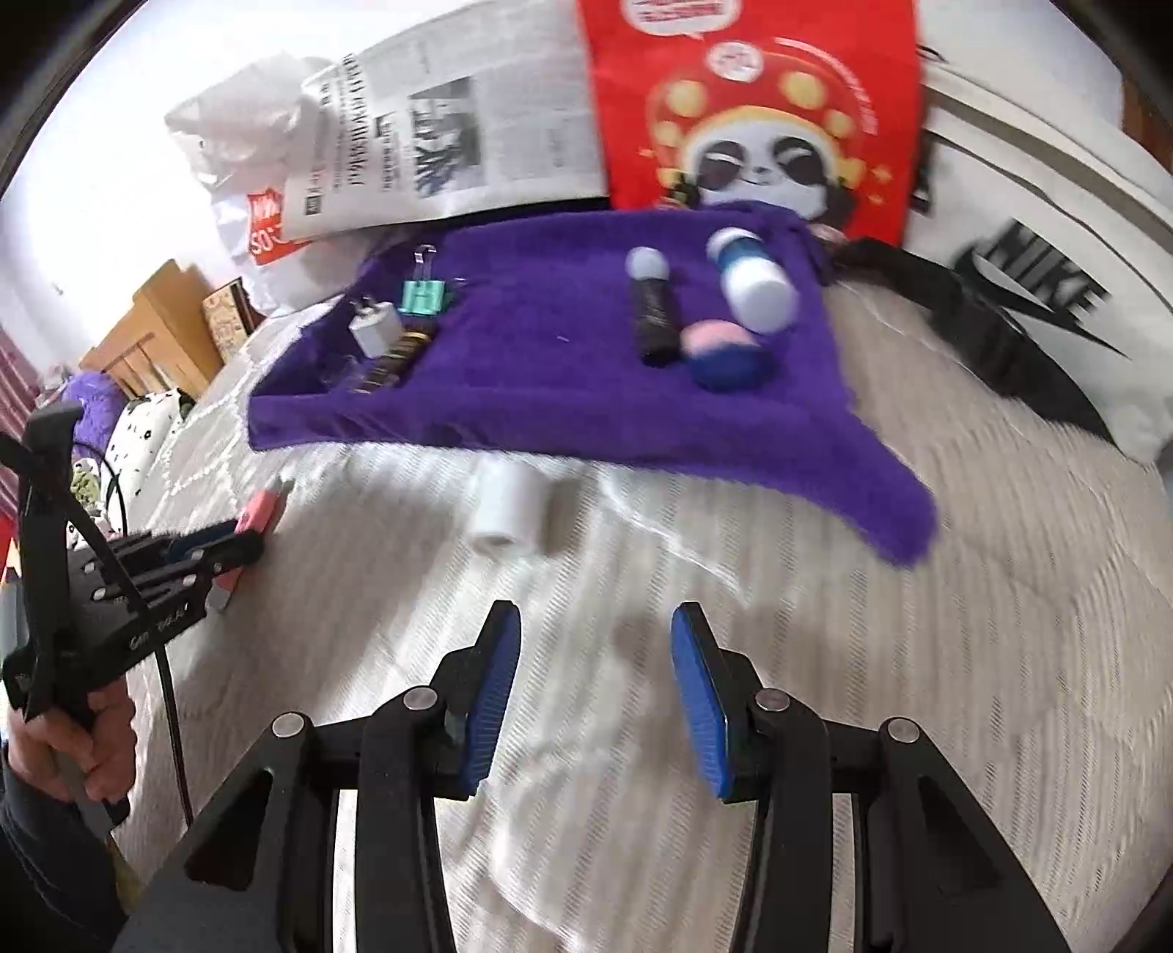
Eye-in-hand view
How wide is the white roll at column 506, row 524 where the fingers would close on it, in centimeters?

Roughly 2.6 cm.

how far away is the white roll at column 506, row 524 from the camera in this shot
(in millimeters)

Roughly 157 mm.

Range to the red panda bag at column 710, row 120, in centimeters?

Roughly 21.8 cm.

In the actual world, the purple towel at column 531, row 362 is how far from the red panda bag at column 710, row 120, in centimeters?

Roughly 21.4 cm.

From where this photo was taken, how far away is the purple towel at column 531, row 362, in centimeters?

Roughly 24.1 cm.

